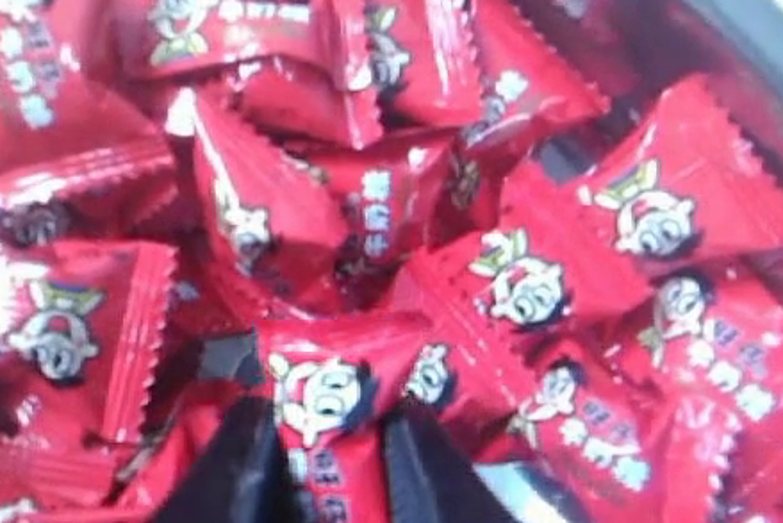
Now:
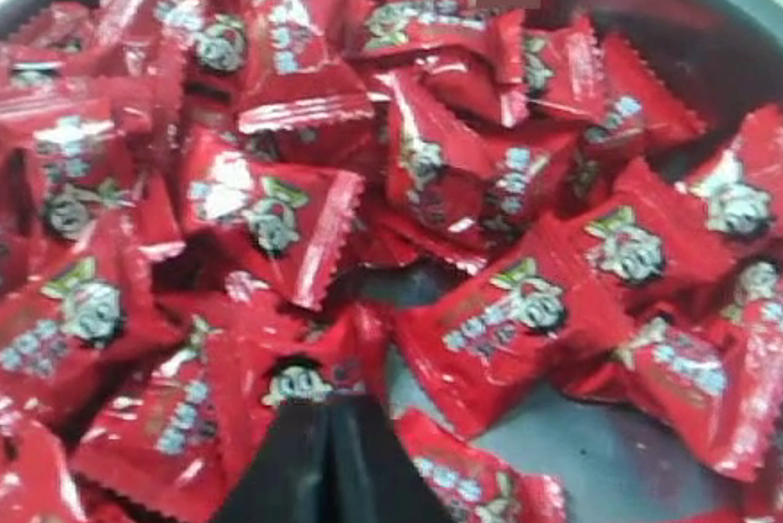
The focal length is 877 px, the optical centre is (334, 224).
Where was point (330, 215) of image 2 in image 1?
[137, 307]
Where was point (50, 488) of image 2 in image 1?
out of view
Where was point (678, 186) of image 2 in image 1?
[581, 194]
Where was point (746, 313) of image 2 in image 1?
[669, 351]
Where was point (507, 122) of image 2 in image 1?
[357, 144]
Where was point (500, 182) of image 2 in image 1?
[356, 221]
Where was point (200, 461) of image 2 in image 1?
out of view
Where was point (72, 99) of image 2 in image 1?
out of view
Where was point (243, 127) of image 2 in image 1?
out of view
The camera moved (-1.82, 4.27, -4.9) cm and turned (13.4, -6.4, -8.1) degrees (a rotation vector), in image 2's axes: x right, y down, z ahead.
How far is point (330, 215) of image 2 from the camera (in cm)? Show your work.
Match in image 1: (137, 307)
Lens distortion: small
Corrected for the turn = (137, 307) rotated by (-13.4, 6.4, 8.1) degrees = (206, 495)
Shift in y = 495 - 215 = 280 px
Pixels from centre = 495 - 224 = 271 px
Depth = (focal length · move down - pixels from centre · move ahead) / shift = (877 · 4.27 - 271 · (-4.9)) / 280 = (3744.79 - (-1327.9)) / 280 = 5072.69 / 280 = 18.1 cm
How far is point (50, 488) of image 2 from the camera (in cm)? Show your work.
Match in image 1: out of view, so can't triangulate
Estimated depth ≈ 15.5 cm
